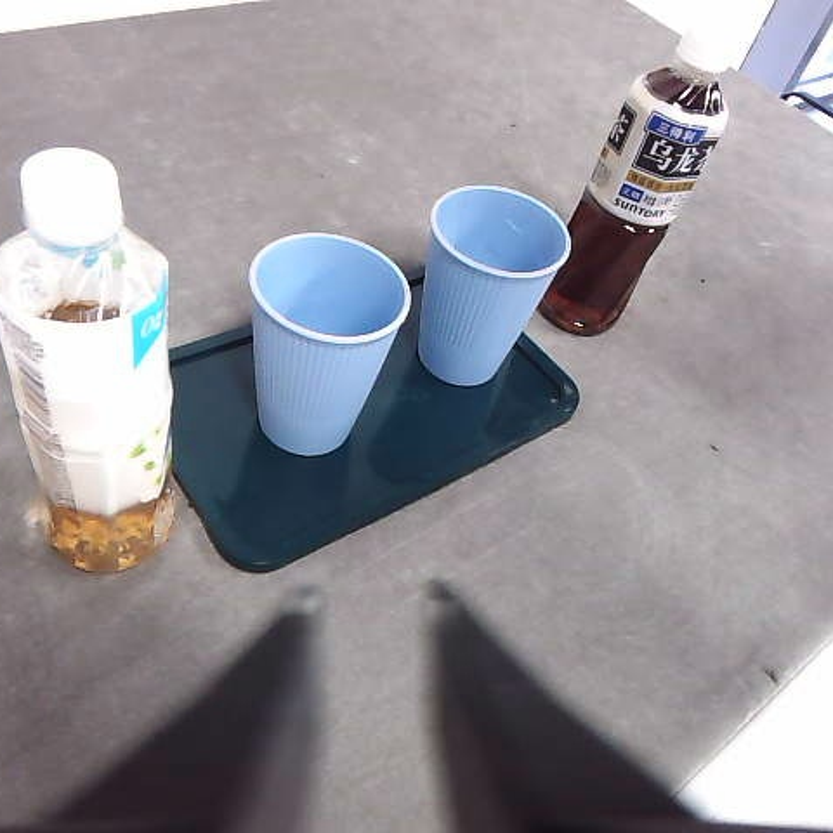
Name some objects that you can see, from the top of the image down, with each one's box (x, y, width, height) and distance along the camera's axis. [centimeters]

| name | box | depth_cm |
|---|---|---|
| dark brown tea bottle | [540, 35, 187, 300] | 45.2 |
| light blue cup | [418, 186, 153, 199] | 50.3 |
| light blue cup | [250, 233, 161, 223] | 45.0 |
| dark green tray | [170, 276, 408, 297] | 43.5 |

